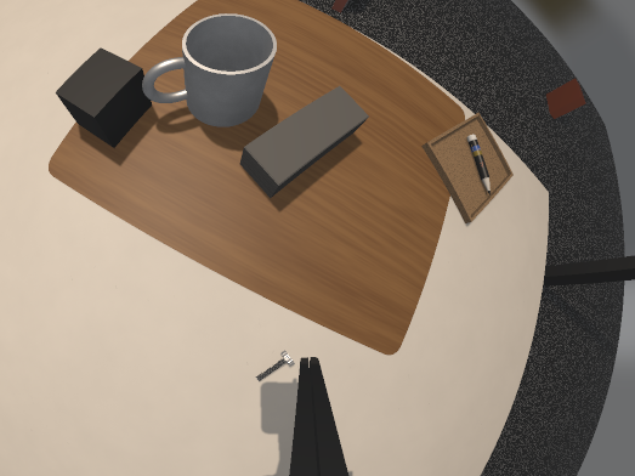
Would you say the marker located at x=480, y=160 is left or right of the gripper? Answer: right
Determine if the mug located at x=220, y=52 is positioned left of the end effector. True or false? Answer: true
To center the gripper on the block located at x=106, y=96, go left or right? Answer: left
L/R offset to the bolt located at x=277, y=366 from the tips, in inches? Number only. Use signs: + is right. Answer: -0.7
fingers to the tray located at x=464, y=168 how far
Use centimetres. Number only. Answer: 33.7
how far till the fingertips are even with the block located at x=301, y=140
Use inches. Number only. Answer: 6.1
